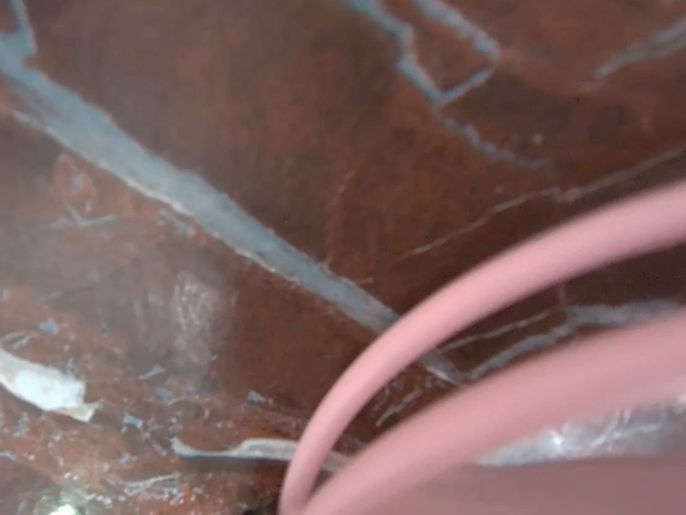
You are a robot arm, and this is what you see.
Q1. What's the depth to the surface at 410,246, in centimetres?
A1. 6.7 cm

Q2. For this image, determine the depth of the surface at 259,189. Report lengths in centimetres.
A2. 6.4 cm

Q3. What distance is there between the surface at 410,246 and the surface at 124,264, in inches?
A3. 1.9 in

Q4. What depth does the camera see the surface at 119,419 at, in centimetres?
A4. 8.1 cm

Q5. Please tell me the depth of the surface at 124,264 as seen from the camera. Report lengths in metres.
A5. 0.068 m

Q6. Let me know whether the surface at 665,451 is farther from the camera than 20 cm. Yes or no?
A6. no

